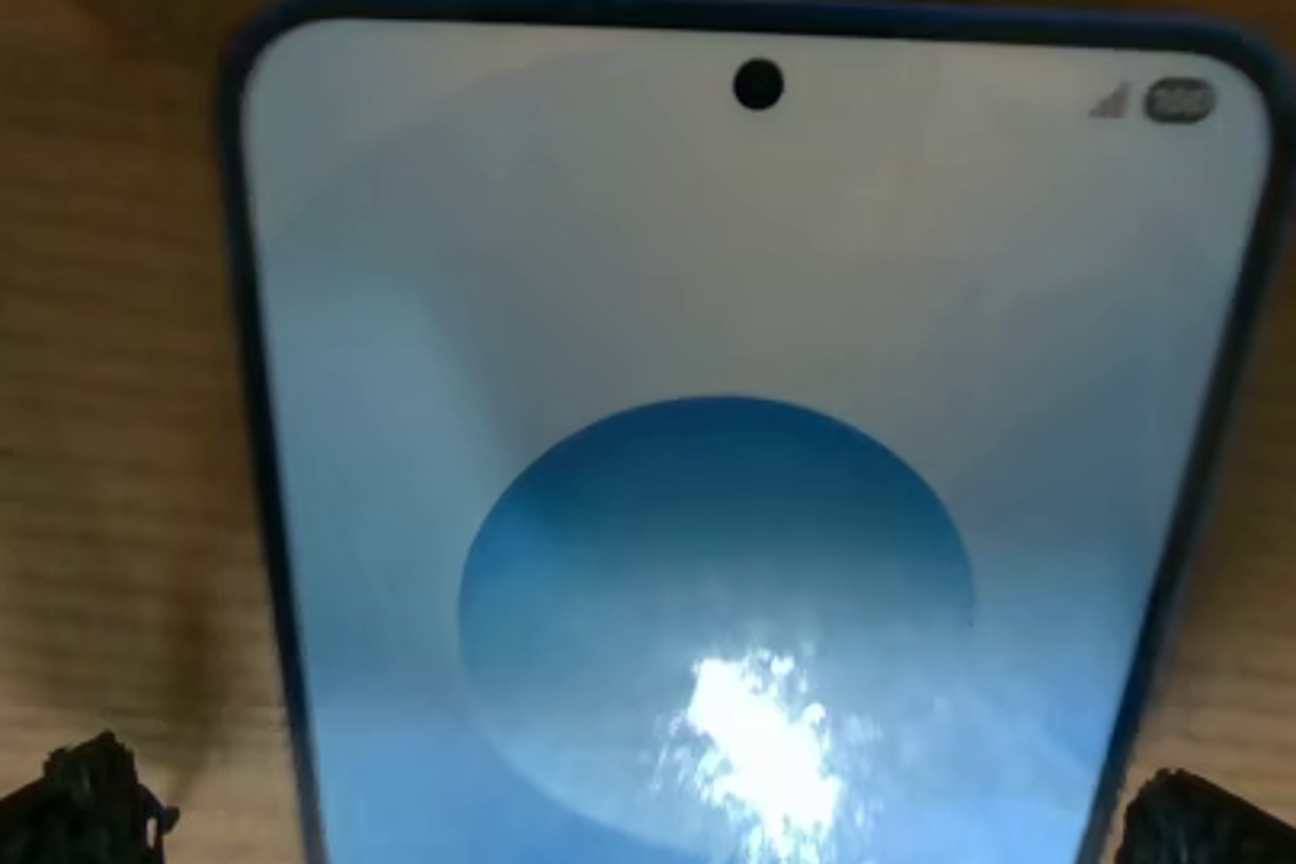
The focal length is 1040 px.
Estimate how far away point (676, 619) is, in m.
0.087
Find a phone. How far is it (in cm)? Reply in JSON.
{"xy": [750, 289], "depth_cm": 7.6}
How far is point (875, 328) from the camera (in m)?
0.077
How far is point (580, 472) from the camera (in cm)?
8.1
